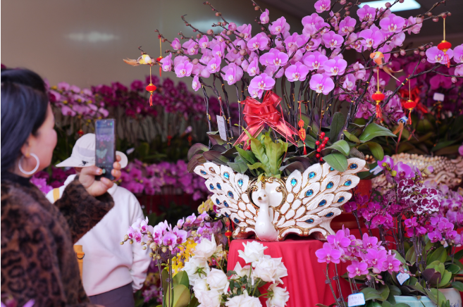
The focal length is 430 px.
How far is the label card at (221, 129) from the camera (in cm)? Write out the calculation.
Endpoints: (219, 115), (224, 140)
Actual span ≈ 9.0 cm
Apparent span = √((224 - 219)² + (140 - 115)²) = 25 px
Distance from the camera = focal length × actual span / apparent span = 430 × 9.0 / 25 = 154.8 cm
